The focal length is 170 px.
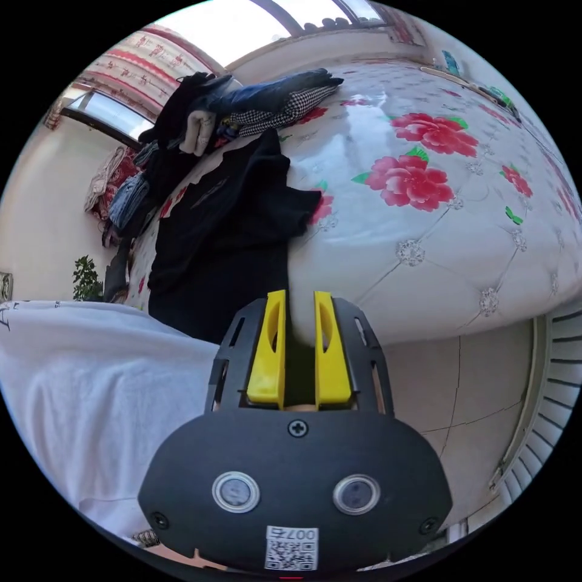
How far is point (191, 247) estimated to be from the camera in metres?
0.356

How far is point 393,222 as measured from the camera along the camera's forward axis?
7.36 inches

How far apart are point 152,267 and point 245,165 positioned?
1.524ft

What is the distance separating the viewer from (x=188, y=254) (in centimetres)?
35.9

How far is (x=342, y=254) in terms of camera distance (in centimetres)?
21.0

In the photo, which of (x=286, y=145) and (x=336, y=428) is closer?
(x=336, y=428)

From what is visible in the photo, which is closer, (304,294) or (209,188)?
(304,294)

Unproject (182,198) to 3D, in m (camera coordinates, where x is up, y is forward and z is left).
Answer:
(0.396, 0.539, 0.443)

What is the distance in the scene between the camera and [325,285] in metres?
0.212

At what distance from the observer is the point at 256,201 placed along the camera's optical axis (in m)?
0.287

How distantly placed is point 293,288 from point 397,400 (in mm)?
191

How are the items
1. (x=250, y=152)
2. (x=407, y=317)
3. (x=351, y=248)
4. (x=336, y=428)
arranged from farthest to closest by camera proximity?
1. (x=250, y=152)
2. (x=351, y=248)
3. (x=407, y=317)
4. (x=336, y=428)

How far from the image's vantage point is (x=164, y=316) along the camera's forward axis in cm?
39.4

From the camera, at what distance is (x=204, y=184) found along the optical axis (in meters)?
0.464

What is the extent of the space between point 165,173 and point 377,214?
1.046 metres

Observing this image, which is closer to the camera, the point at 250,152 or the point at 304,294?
the point at 304,294

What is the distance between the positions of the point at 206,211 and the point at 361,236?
39.6cm

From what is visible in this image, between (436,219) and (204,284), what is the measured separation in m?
0.407

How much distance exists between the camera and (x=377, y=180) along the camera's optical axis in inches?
8.23

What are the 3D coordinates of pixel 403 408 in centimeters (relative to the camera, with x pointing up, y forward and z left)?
(-12.4, 14.0, -12.4)

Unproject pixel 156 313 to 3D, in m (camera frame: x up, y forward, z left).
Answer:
(-0.053, 0.427, 0.418)

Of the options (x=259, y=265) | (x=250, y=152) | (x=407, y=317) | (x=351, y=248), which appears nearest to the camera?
(x=407, y=317)
